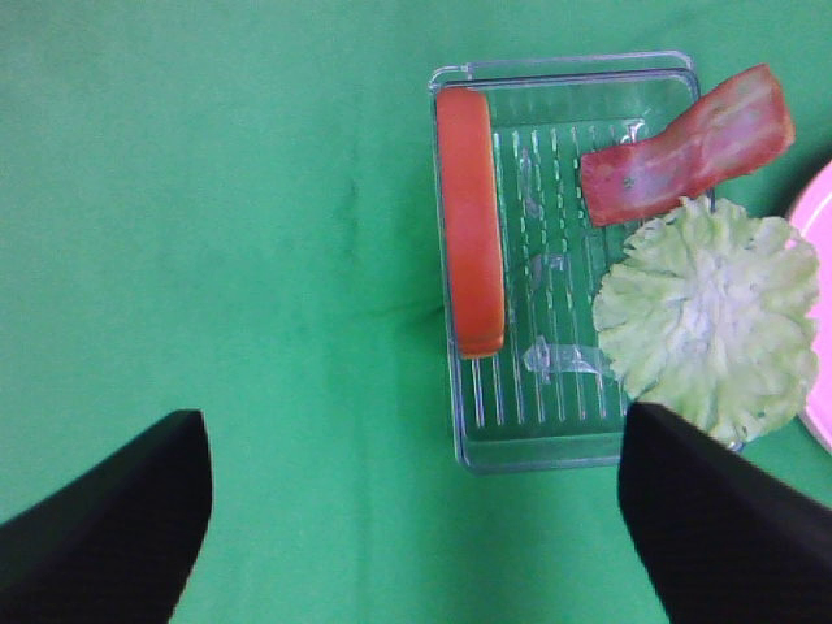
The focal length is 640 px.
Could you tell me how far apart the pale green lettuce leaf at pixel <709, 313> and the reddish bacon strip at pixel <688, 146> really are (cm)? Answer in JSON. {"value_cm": 8.4}
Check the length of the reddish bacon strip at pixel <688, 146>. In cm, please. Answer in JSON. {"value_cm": 10.6}
